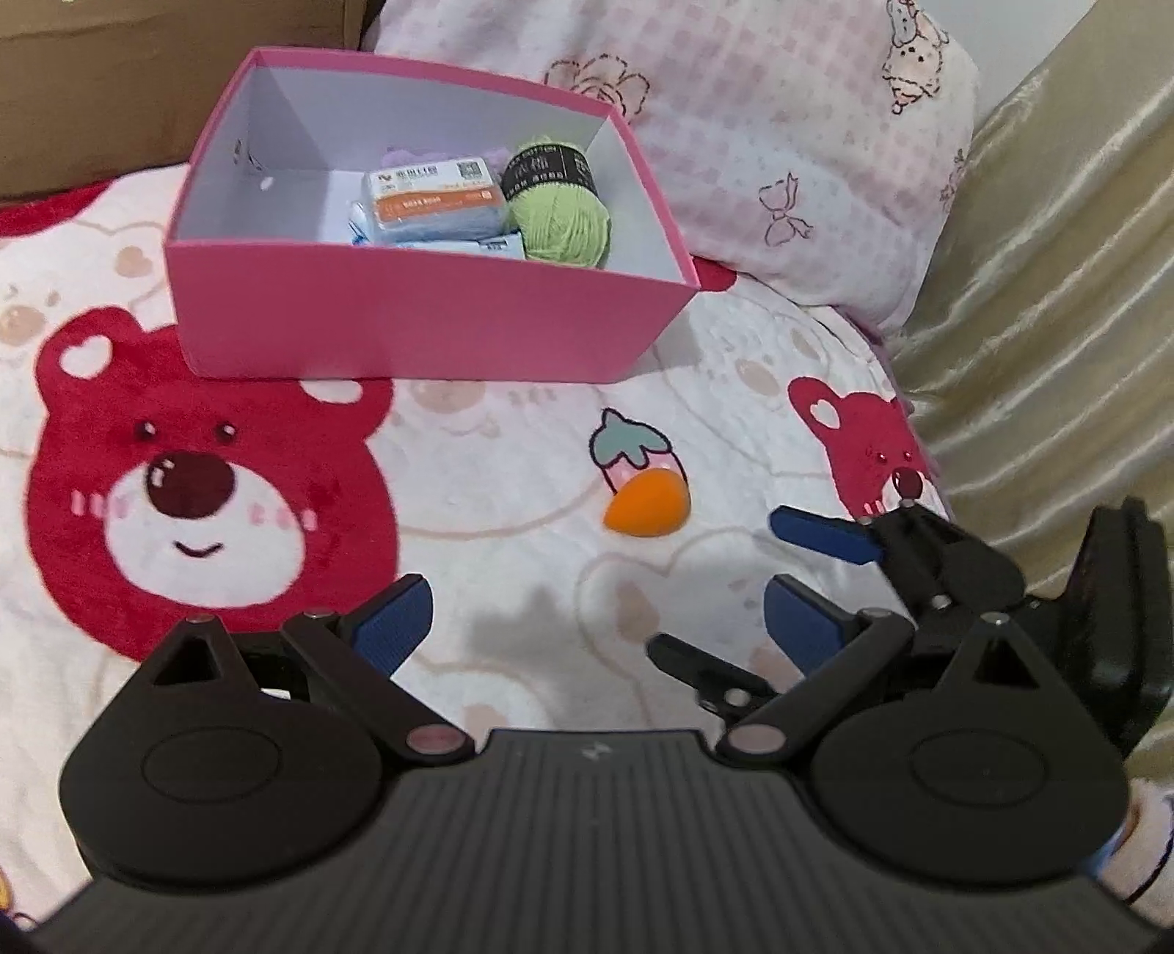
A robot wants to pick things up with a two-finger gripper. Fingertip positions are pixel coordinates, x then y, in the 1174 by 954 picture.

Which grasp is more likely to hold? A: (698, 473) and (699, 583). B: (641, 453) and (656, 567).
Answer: B

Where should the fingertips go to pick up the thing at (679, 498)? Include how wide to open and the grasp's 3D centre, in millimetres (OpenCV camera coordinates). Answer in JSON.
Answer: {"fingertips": [[643, 468], [647, 548]], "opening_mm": 53, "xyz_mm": [33, 33, 333]}

